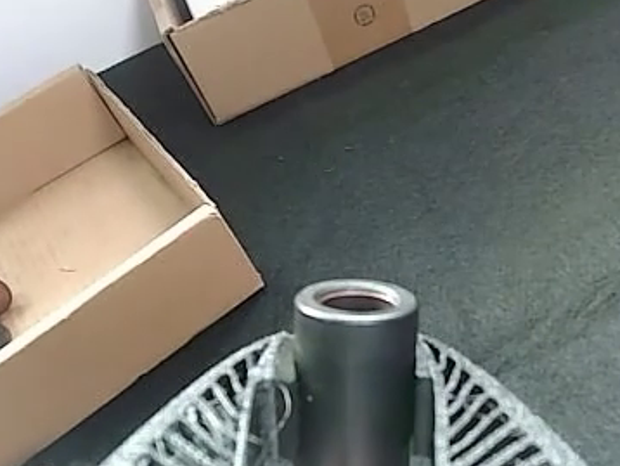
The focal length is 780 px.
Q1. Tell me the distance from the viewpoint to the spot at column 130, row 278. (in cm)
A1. 25.8 cm.

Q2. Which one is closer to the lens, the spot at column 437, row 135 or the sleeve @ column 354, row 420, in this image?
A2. The sleeve @ column 354, row 420.

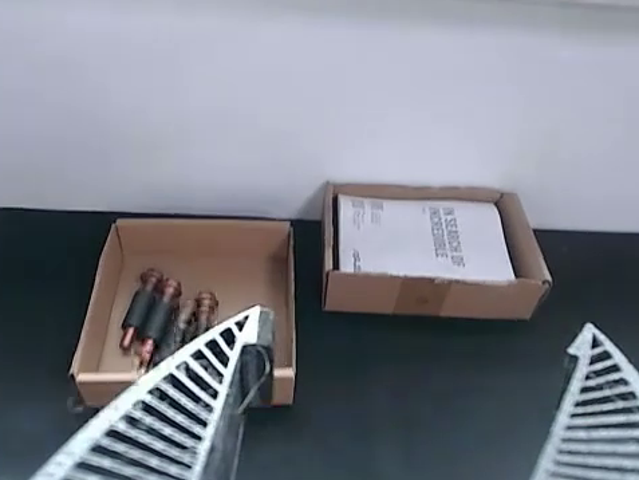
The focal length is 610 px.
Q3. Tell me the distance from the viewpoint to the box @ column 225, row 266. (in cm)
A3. 54.9 cm.

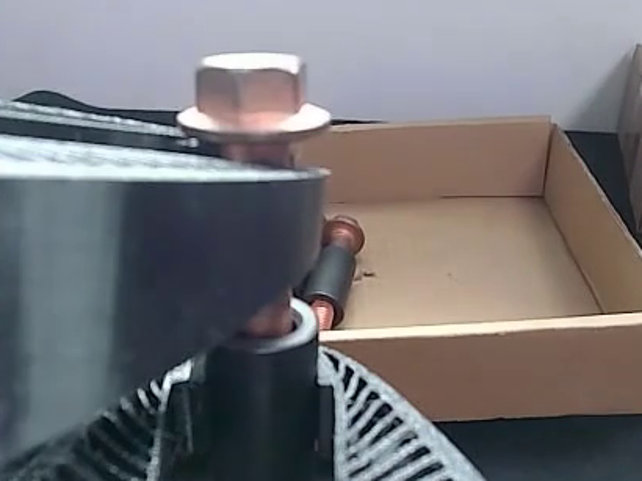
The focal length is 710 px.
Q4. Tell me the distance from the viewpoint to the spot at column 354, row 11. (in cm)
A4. 41.5 cm.

